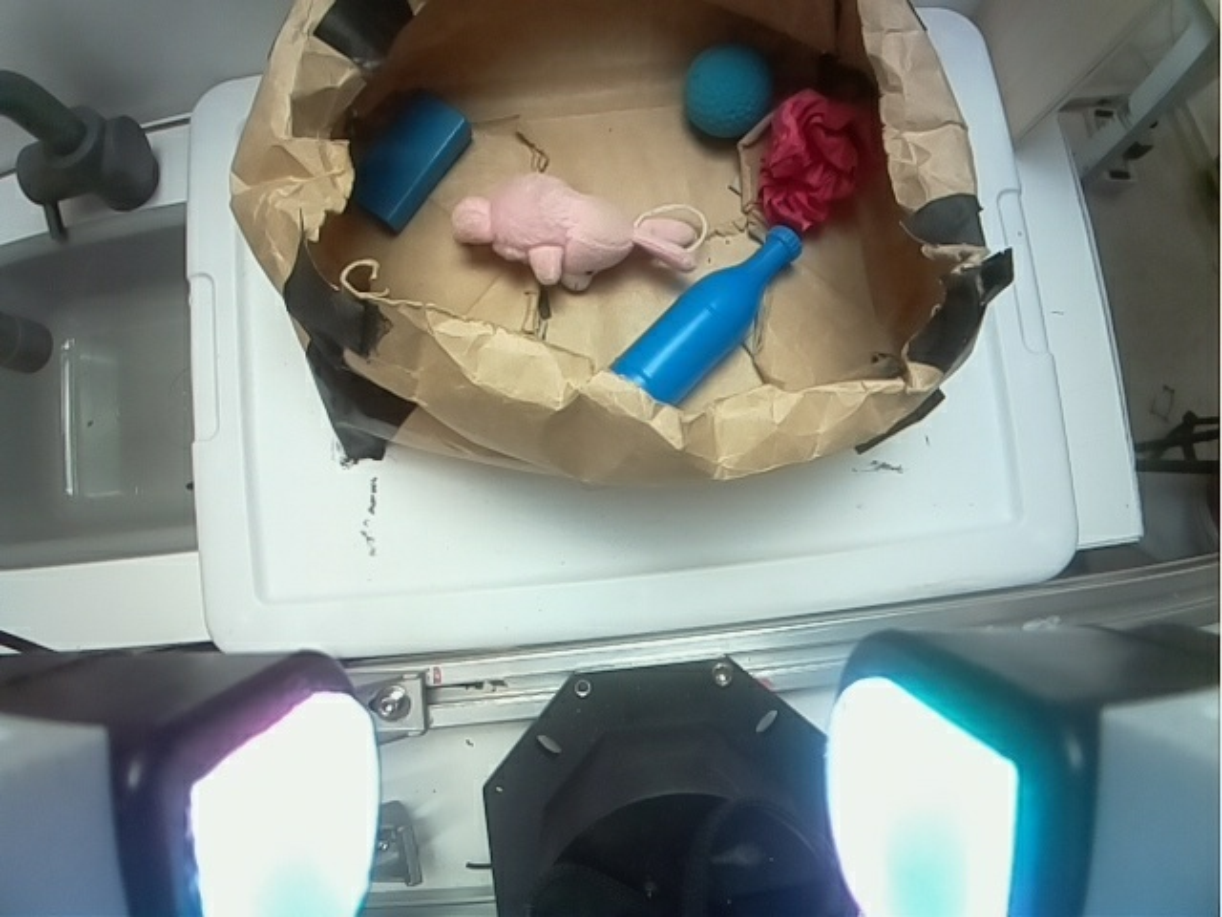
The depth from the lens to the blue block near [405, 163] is 29.8 cm.
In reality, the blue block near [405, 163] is 3.7 cm wide.
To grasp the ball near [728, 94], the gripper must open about 3.9 cm.
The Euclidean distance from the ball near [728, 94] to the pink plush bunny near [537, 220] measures 10.4 cm.
